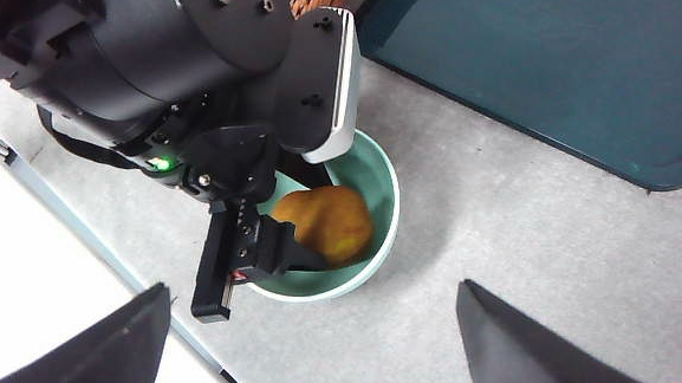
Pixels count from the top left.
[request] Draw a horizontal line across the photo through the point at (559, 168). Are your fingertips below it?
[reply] Yes.
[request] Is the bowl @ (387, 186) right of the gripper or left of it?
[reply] Right.
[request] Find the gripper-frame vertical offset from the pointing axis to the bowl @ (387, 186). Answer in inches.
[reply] 2.3 in down.
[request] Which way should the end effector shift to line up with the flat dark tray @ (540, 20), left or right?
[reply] Right.
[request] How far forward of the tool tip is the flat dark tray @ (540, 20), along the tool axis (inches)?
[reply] 11.8 in.
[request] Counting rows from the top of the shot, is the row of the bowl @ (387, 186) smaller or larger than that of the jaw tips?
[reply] Smaller.
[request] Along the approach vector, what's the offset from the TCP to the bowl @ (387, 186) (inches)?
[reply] 8.1 in.
